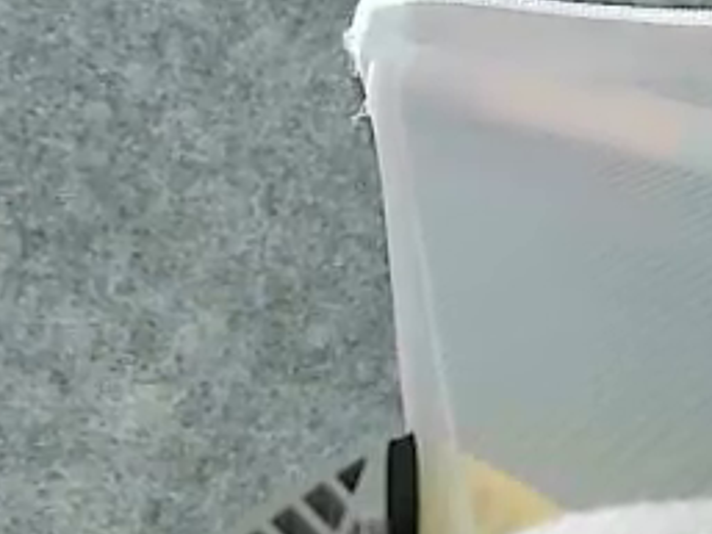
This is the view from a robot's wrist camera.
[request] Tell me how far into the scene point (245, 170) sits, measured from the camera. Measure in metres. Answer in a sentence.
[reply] From the lens, point (245, 170) is about 0.277 m away.
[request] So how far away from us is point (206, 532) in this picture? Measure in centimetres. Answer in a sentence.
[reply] Point (206, 532) has a depth from the camera of 27.2 cm.
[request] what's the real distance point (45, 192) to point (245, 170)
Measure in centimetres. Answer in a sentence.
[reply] The 3D distance between point (45, 192) and point (245, 170) comes to 4.2 cm.
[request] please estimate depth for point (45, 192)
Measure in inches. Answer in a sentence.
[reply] Seen from the camera, point (45, 192) lies at a depth of 10.8 in.
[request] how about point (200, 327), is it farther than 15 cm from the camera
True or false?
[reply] true
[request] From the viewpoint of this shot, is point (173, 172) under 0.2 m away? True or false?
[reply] false
